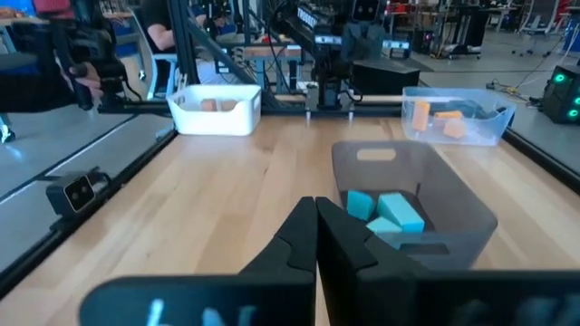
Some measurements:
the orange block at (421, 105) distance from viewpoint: 61.4 cm
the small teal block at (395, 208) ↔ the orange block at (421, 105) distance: 33.8 cm
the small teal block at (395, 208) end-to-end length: 6.6 cm
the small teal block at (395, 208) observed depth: 36.6 cm
